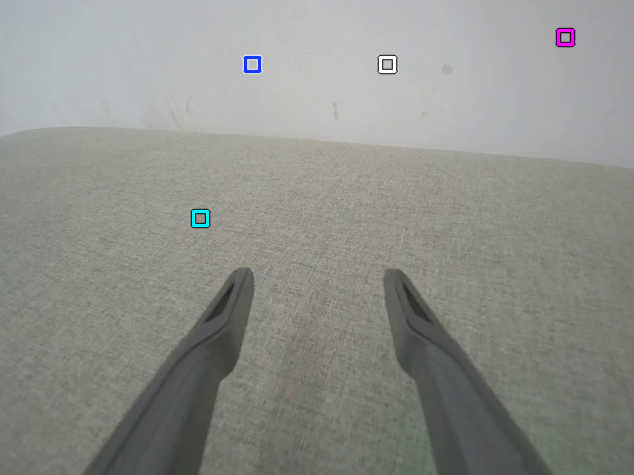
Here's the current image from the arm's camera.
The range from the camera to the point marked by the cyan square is 19.0 centimetres.
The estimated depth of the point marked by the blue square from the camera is 40.5 centimetres.
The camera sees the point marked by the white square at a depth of 34.9 centimetres.
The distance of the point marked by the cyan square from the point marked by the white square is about 27.8 centimetres.
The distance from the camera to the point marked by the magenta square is 28.0 centimetres.
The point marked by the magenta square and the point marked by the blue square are 33.1 centimetres apart.
